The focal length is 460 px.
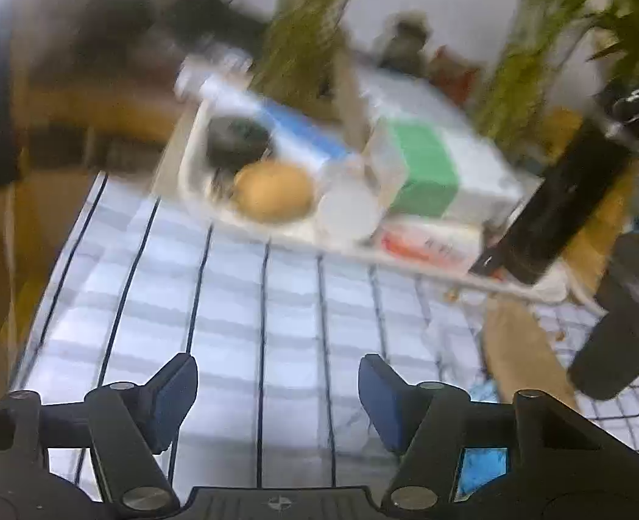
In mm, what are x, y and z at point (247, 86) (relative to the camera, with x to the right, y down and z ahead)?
(-78, -195, 479)

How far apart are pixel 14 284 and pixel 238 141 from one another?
46.7 cm

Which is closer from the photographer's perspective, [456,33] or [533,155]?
[533,155]

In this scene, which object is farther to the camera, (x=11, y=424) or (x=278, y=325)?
(x=278, y=325)

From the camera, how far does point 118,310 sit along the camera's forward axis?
265 mm

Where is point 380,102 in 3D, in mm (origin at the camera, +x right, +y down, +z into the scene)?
(68, -168, 464)

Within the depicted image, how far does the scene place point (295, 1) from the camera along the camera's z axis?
0.409m

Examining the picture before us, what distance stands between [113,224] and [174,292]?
7.6 cm

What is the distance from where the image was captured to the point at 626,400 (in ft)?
1.281

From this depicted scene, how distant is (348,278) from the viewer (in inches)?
14.51

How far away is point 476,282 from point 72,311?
35.0cm

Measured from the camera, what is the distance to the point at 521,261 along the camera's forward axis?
45.7 centimetres

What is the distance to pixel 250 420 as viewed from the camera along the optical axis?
24.9 cm

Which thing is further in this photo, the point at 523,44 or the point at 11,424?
the point at 523,44

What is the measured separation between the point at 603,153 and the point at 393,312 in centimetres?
26.0

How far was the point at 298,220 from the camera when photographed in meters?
0.379

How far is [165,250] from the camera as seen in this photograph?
31.5 centimetres

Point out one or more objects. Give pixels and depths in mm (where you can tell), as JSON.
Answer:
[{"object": "tan drawstring pouch", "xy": [521, 348], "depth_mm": 349}, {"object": "black soft case", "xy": [609, 360], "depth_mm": 363}, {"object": "blue mask packet", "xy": [484, 458]}]
